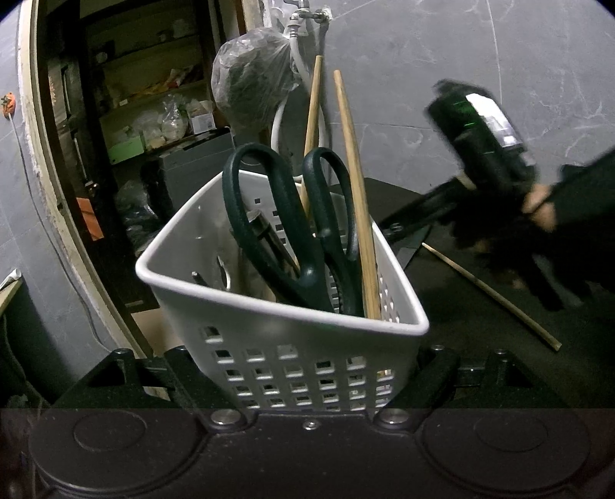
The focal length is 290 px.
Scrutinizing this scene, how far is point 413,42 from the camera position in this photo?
1.298ft

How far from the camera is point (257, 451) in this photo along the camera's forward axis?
4.8 centimetres

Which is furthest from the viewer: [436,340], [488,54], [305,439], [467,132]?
[488,54]

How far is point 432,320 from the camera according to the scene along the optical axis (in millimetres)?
272

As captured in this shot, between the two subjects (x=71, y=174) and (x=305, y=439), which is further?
(x=71, y=174)

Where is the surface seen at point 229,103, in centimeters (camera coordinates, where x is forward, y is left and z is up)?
(60.9, 20.1, 40.0)

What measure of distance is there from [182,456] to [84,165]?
1.659 m

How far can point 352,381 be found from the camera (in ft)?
0.306

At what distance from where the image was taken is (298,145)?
0.841 m

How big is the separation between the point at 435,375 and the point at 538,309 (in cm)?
27.6

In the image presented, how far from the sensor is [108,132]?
140.5cm

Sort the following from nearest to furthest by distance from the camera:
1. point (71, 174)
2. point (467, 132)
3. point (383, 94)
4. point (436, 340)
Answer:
1. point (467, 132)
2. point (436, 340)
3. point (383, 94)
4. point (71, 174)

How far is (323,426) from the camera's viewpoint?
57mm

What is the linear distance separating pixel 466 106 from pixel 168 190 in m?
1.172

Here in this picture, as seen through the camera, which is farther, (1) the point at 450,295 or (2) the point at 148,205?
(2) the point at 148,205

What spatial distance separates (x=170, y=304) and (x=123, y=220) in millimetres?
1717

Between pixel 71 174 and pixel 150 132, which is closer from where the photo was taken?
pixel 71 174

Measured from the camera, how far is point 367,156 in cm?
68.6

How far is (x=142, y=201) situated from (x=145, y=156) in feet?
1.080

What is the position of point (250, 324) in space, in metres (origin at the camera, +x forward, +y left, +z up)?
(0.078, 0.017, -0.016)

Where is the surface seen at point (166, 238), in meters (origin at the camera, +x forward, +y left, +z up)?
(0.091, 0.050, 0.009)

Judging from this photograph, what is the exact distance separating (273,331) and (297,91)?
775mm

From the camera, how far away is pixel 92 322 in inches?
29.27
